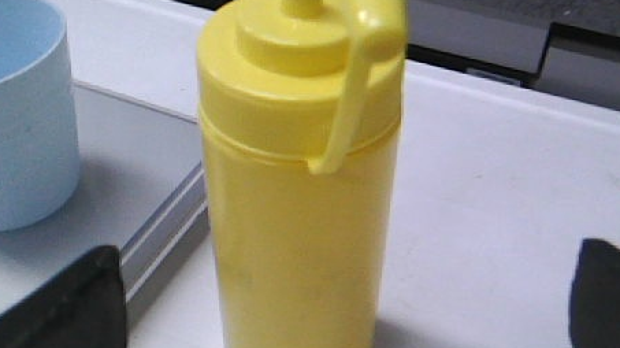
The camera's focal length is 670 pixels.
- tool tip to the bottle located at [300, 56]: 0.076 m.
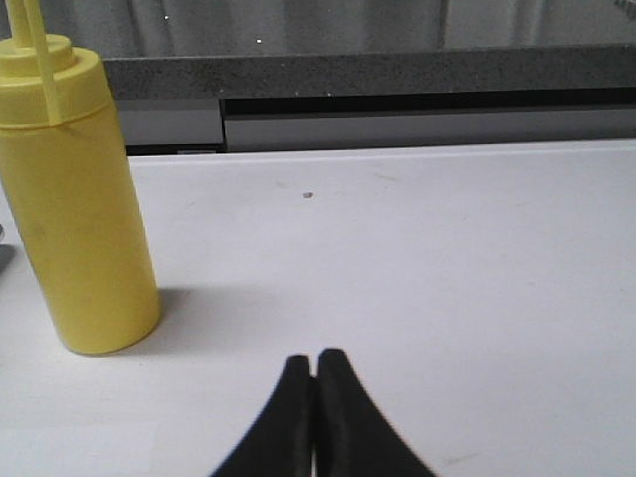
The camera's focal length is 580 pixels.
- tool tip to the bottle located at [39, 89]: 0.211 m.
